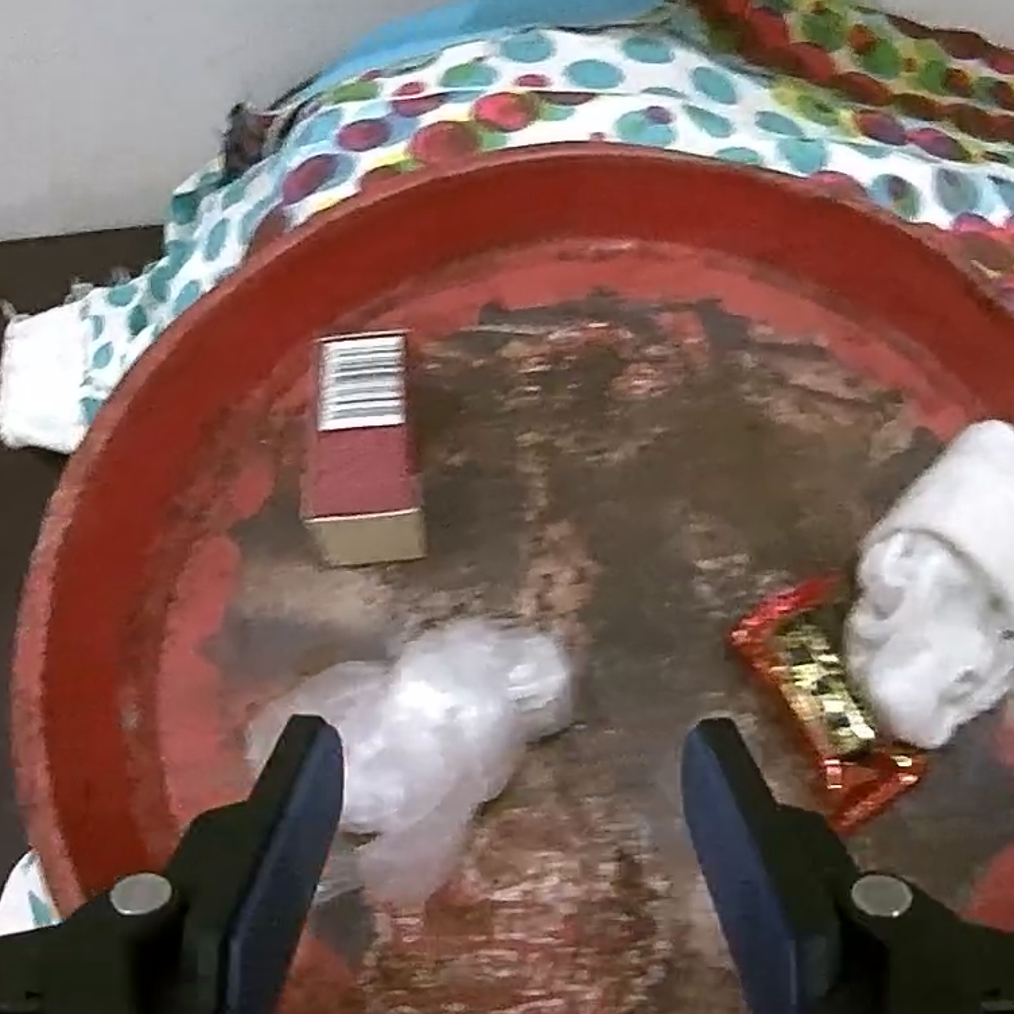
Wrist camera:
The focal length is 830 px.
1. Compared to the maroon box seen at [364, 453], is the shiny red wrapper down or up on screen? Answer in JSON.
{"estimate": "down"}
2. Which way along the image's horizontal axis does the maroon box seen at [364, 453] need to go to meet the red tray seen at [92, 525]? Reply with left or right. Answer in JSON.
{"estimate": "left"}
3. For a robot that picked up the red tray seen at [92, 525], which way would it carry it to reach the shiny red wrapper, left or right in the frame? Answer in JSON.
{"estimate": "right"}
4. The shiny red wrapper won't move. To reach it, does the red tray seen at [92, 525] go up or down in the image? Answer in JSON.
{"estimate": "down"}
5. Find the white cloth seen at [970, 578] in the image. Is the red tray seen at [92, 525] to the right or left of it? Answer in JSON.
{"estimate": "left"}
